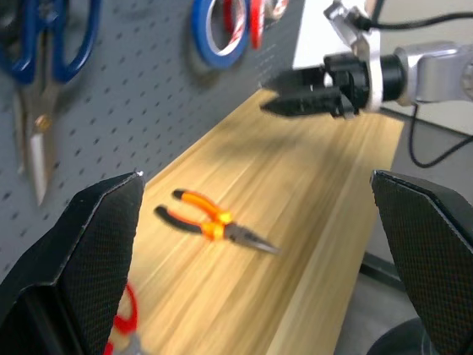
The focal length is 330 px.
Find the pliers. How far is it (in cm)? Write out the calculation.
Position in the image: (221, 227)
Endpoints: (212, 240), (225, 211)
Span in the image = sqrt((225 - 212)**2 + (240 - 211)**2) = 32 px
Physical span ~ 4.0 cm
Distance from the camera = focal length * physical span / span in the image = 330 * 4.0 / 32 = 41.2 cm
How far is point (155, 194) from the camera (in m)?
0.435
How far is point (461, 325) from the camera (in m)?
0.064
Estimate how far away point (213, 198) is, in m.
0.439
